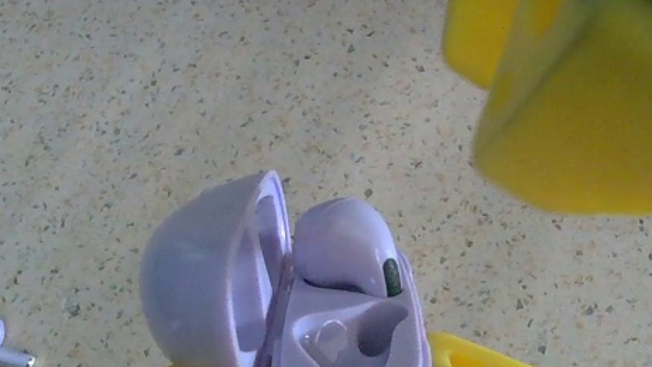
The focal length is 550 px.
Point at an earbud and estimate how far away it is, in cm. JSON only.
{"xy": [343, 247], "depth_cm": 8.5}
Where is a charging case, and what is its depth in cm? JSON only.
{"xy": [343, 356], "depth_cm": 7.4}
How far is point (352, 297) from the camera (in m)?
0.082
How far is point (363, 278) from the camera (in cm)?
8.4
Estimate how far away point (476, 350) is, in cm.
7.8
